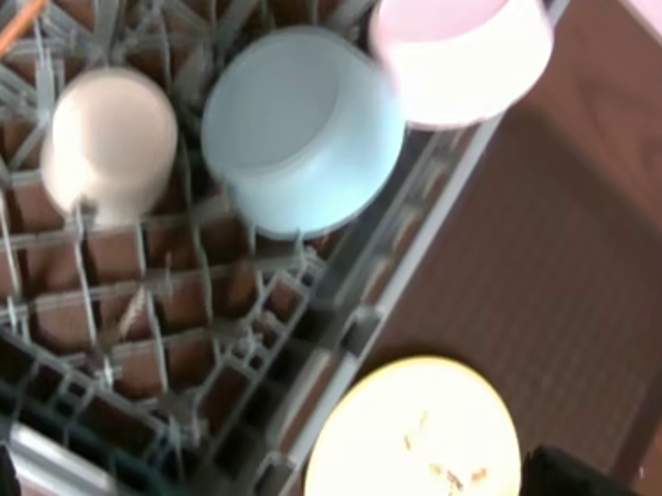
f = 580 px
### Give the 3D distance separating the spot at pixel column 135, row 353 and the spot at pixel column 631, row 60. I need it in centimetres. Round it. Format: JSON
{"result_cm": 52}

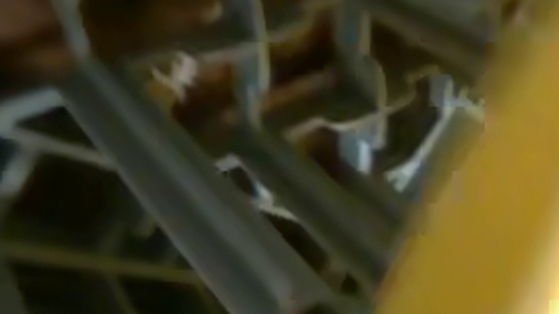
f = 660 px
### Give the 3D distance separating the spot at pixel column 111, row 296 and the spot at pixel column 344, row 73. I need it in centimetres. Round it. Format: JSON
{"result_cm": 9}

